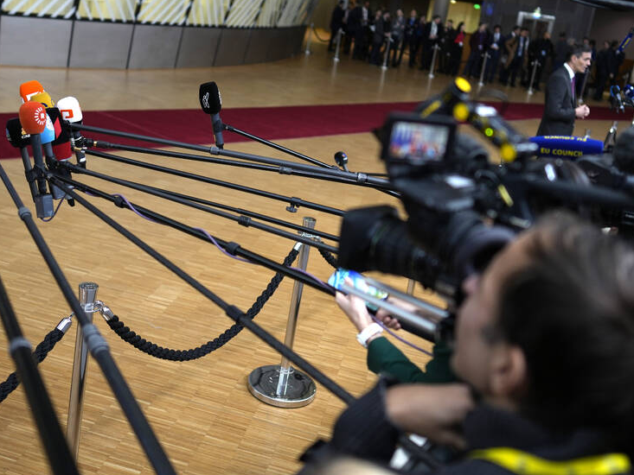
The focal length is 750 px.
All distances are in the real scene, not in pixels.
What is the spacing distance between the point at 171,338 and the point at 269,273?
1.36 meters

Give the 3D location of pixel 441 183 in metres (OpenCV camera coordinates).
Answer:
(0.19, -0.08, 1.15)

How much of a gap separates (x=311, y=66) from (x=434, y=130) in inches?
668

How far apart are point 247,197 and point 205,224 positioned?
34.2 inches

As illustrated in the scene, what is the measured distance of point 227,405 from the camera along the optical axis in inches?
141

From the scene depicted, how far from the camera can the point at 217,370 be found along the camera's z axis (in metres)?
3.88

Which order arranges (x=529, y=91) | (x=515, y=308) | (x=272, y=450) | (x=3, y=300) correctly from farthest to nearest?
(x=529, y=91)
(x=272, y=450)
(x=3, y=300)
(x=515, y=308)

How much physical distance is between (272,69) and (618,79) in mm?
9759

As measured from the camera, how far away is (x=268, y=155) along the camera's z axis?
27.7 ft

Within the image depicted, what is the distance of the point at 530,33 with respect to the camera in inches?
786

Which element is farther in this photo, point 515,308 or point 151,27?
point 151,27

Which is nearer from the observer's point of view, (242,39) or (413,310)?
(413,310)

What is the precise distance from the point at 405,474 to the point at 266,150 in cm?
779

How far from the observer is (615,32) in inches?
843

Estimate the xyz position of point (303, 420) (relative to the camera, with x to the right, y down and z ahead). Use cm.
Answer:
(-7, 87, 361)

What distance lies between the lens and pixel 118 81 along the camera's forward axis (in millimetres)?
11851

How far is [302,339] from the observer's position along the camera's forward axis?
434 cm

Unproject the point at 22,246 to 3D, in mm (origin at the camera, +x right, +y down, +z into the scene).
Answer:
(-1951, 60, 4921)

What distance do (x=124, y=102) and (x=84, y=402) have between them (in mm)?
7366

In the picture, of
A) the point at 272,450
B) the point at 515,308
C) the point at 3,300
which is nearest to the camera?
the point at 515,308

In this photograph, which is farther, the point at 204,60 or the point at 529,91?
the point at 529,91

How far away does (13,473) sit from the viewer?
2885mm

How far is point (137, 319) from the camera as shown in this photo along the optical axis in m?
4.21
